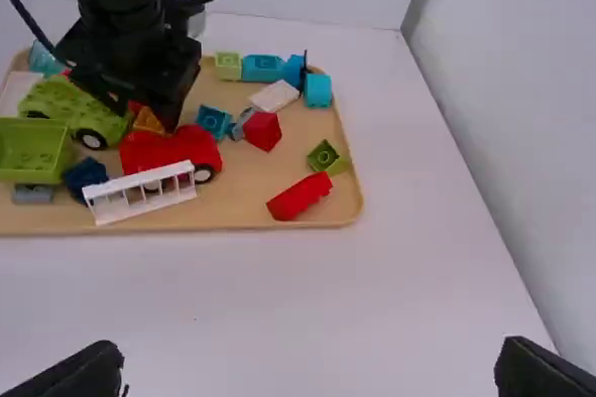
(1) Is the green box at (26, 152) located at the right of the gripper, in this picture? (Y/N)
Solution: N
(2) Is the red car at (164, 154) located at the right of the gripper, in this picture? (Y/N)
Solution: N
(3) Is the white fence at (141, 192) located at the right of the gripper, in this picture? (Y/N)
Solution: N
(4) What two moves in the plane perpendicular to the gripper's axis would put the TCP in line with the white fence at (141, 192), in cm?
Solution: left 15.8cm and down 6.8cm
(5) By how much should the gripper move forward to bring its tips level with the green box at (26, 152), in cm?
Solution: about 28.7cm
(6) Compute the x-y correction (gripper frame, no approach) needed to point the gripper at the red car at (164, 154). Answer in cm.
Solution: left 14.5cm and down 4.3cm
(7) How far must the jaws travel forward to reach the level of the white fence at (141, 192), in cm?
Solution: about 26.9cm
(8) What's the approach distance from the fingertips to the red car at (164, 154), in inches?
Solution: about 12.2in
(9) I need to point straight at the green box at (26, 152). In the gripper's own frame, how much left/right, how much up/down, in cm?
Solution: left 26.8cm and down 3.4cm
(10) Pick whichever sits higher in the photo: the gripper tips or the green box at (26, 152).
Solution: the green box at (26, 152)
